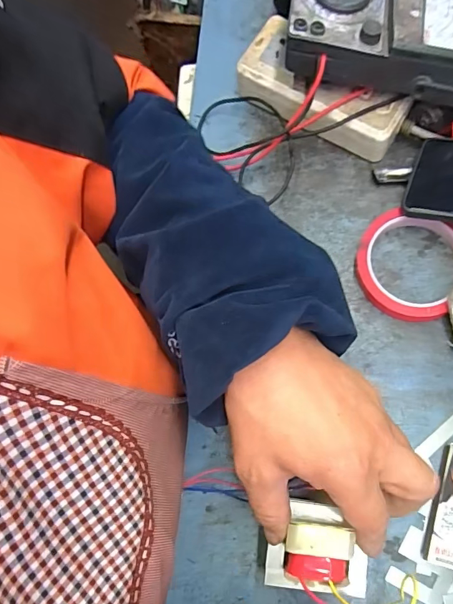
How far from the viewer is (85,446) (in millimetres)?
203

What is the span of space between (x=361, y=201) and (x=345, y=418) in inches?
9.47

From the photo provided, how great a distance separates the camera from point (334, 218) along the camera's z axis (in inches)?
15.49

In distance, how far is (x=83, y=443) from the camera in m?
0.203

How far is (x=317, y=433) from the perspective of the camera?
0.688 feet

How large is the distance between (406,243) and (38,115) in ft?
0.915

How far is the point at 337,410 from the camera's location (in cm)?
21.8

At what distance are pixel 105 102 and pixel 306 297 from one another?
179 millimetres

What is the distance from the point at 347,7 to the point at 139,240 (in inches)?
10.13

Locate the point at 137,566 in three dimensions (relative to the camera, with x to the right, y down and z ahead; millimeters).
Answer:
(-47, 142, 211)

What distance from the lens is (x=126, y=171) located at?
0.307 m

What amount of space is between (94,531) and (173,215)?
17.9 centimetres

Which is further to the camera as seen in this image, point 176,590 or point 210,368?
point 176,590

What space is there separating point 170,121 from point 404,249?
20.8 cm

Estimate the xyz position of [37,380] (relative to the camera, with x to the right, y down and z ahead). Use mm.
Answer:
(-76, 36, 188)

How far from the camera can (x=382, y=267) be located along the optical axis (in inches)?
14.44

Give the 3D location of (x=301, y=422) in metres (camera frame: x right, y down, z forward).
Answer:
(0.040, 0.065, 0.213)

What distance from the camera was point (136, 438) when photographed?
23.0 centimetres

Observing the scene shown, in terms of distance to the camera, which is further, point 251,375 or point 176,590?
point 176,590

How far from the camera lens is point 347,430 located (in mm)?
211
